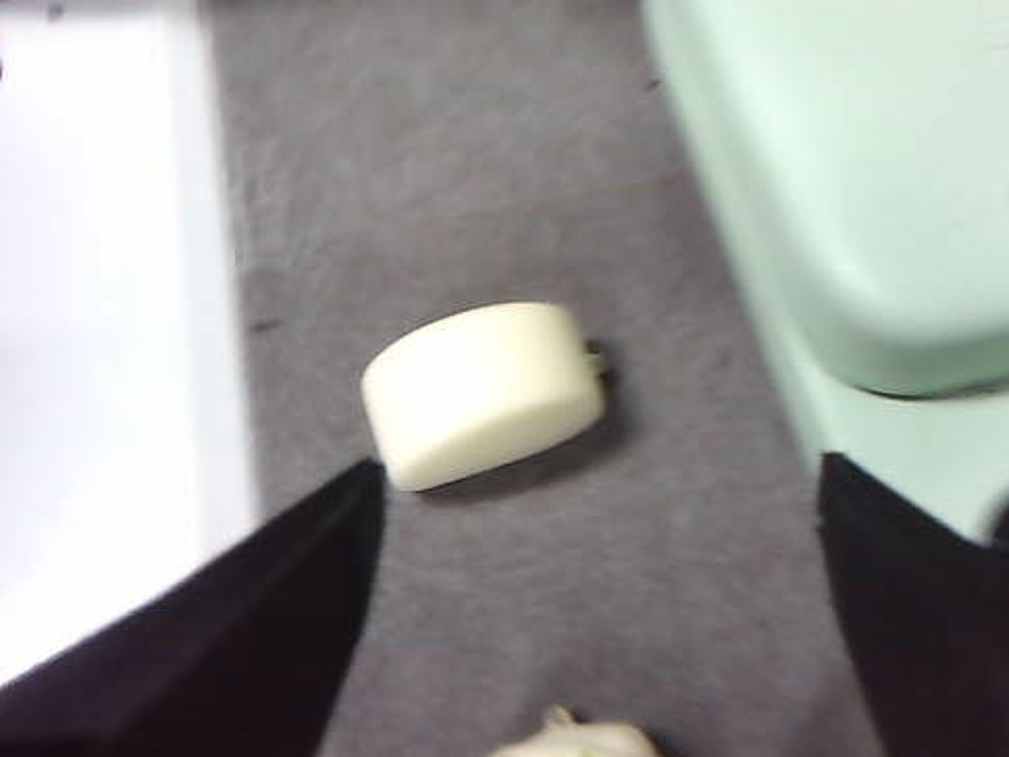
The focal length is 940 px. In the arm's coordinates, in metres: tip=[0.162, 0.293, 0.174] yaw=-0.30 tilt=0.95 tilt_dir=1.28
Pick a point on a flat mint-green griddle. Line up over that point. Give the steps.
Flat mint-green griddle: at (916, 82)
Where the gripper would land: (606, 679)
Error right in the picture ≈ 0.074 m
Error up in the picture ≈ 0.117 m
Picture right, in the arm's axes = (cos(yaw), sin(yaw)) = (cos(-0.30), sin(-0.30)) = (0.955, -0.296)
Picture up, in the arm's axes = (-sin(yaw), cos(yaw)) = (0.296, 0.955)
Move = error right × picture right + error up × picture up = 0.074 × (0.955, -0.296) + 0.117 × (0.296, 0.955) = (0.105, 0.090) m
New position = tip + move = (0.162, 0.293) + (0.105, 0.090) = (0.267, 0.383) m
Length of the move = √(0.105² + 0.090²) = 0.138 m
Lined up before the move (within 0.02 m)? 0.138 ≥ 0.02, so no
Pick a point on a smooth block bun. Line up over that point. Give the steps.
Smooth block bun: at (485, 389)
Where the gripper would land: (606, 679)
Error right in the picture ≈ -0.031 m
Error up in the picture ≈ 0.063 m
Picture right, in the arm's axes = (cos(yaw), sin(yaw)) = (cos(-0.30), sin(-0.30)) = (0.955, -0.296)
Picture up, in the arm's axes = (-sin(yaw), cos(yaw)) = (0.296, 0.955)
Move = error right × picture right + error up × picture up = -0.031 × (0.955, -0.296) + 0.063 × (0.296, 0.955) = (-0.011, 0.069) m
New position = tip + move = (0.162, 0.293) + (-0.011, 0.069) = (0.151, 0.362) m
Length of the move = √((-0.011)² + 0.069²) = 0.070 m
Lined up before the move (within 0.02 m)? 0.070 ≥ 0.02, so no
